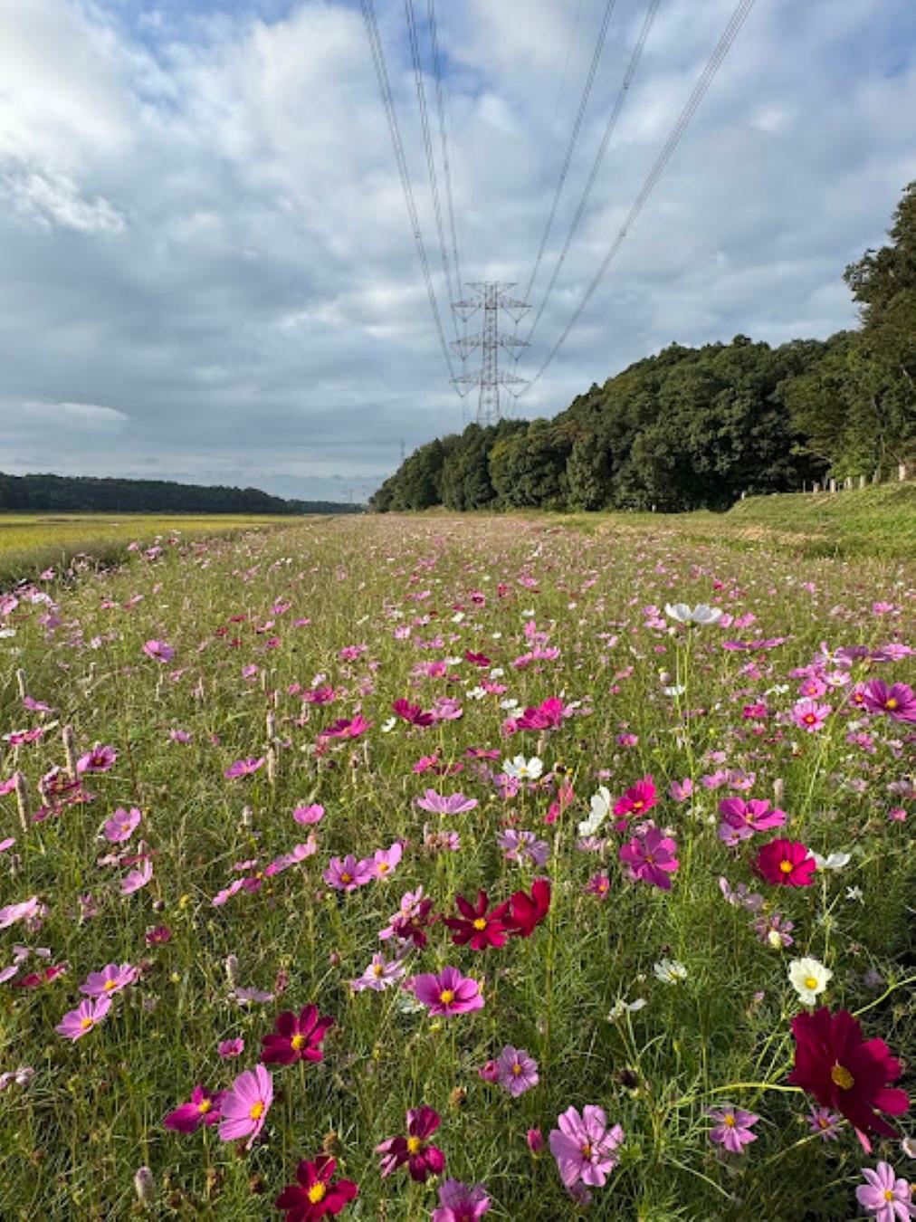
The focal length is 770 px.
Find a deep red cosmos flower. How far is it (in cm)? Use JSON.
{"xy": [294, 1037], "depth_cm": 71.6}
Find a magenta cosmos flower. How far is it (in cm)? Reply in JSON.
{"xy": [586, 1146], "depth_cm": 68.7}
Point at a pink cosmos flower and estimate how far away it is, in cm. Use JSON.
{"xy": [247, 1106], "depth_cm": 68.9}
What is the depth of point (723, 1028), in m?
0.978
